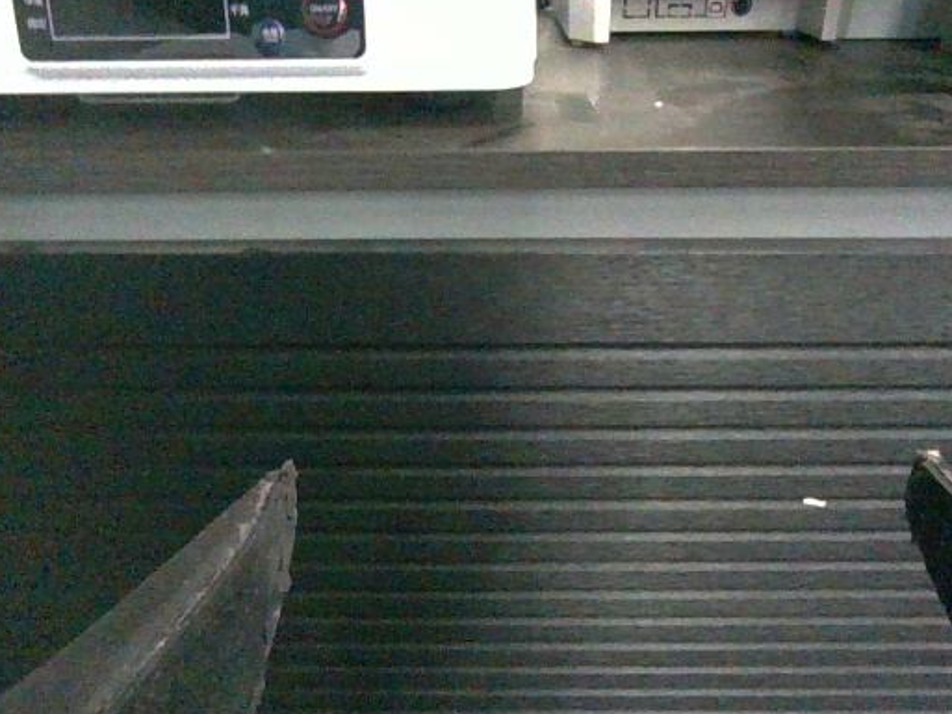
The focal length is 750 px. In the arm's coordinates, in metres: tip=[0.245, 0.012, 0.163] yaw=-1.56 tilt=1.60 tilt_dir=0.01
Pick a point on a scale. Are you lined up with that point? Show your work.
Scale: pixel (420, 17)
Spot straight below the gripper: (583, 600)
Error right in the image ≈ -0.052 m
Error up in the image ≈ 0.227 m
Image right, in the arm's axes = (cos(yaw), sin(yaw)) = (cos(-1.56), sin(-1.56)) = (0.011, -1.000)
Image up, in the arm's axes = (-sin(yaw), cos(yaw)) = (1.000, 0.011)
Move = error right × image right + error up × image up = -0.052 × (0.011, -1.000) + 0.227 × (1.000, 0.011) = (0.226, 0.054) m
Goal = tip + move = (0.245, 0.012) + (0.226, 0.054) = (0.471, 0.066) m
Distance to move = √(0.226² + 0.054²) = 0.232 m
Lined up (within 0.02 m)? 0.232 ≥ 0.02, so no
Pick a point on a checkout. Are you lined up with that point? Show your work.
Checkout: pixel (659, 140)
Spot straight below the gripper: (583, 600)
Error right in the image ≈ 0.042 m
Error up in the image ≈ 0.223 m
Image right, in the arm's axes = (cos(yaw), sin(yaw)) = (cos(-1.56), sin(-1.56)) = (0.011, -1.000)
Image up, in the arm's axes = (-sin(yaw), cos(yaw)) = (1.000, 0.011)
Move = error right × image right + error up × image up = 0.042 × (0.011, -1.000) + 0.223 × (1.000, 0.011) = (0.223, -0.040) m
Goal = tip + move = (0.245, 0.012) + (0.223, -0.040) = (0.468, -0.028) m
Distance to move = √(0.223² + (-0.040)²) = 0.227 m
Lined up (within 0.02 m)? 0.227 ≥ 0.02, so no
